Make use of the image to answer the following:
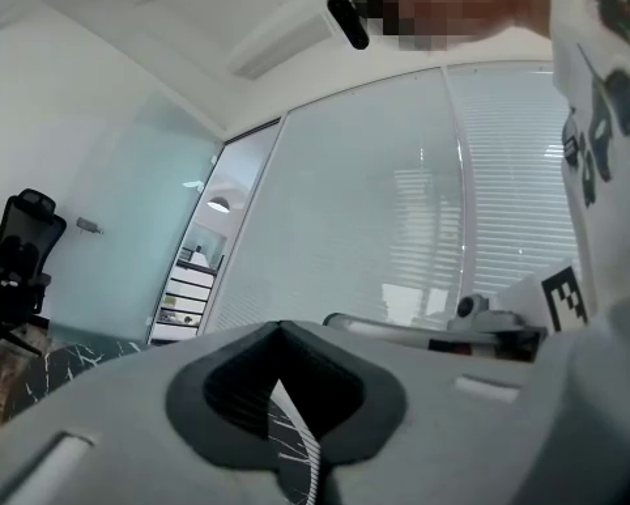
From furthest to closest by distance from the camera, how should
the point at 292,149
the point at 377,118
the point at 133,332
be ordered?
the point at 133,332
the point at 292,149
the point at 377,118

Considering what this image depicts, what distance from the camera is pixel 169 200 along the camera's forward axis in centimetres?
146.7

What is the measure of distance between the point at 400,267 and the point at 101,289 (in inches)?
82.37

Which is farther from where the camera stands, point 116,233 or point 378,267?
point 116,233

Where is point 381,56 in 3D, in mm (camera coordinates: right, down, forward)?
(530, -1330, 994)

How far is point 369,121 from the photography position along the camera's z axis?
90.1 cm

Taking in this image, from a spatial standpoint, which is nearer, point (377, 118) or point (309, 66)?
point (377, 118)

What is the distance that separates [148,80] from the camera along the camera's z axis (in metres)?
0.997

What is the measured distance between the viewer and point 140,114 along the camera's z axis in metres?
1.052

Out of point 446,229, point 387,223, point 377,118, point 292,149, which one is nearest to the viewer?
point 446,229

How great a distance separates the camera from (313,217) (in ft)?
2.999

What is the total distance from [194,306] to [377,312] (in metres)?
2.085

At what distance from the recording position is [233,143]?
1.756 metres

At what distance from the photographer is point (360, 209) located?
2.653ft

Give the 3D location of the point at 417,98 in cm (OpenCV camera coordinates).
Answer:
(54.9, -74.2, 78.9)

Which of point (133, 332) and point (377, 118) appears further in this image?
point (133, 332)

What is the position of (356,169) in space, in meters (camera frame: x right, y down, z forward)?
(0.199, -0.378, 0.869)

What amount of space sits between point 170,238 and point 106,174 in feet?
2.657

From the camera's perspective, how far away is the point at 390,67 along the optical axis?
3.045 feet

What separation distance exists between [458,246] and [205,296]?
90.68 inches

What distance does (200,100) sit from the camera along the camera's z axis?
1.519 metres

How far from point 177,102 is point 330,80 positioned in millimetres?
1460

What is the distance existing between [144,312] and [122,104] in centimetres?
193.0
